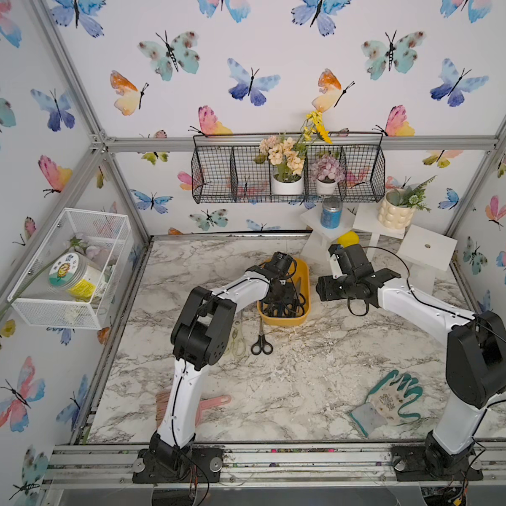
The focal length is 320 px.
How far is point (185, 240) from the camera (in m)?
1.259
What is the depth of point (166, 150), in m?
1.004
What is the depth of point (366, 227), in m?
0.959
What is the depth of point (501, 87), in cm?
86.2
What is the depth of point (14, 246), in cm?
68.3
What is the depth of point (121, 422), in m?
0.819
